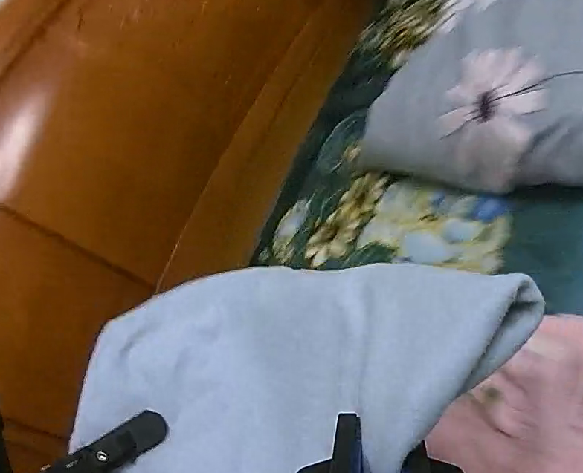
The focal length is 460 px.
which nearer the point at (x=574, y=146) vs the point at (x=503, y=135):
point at (x=574, y=146)
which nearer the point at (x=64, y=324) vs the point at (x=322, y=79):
point at (x=64, y=324)
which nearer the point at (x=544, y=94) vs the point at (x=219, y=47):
point at (x=544, y=94)
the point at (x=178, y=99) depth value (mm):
695
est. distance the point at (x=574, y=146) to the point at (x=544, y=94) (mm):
64
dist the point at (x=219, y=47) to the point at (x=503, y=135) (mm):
532
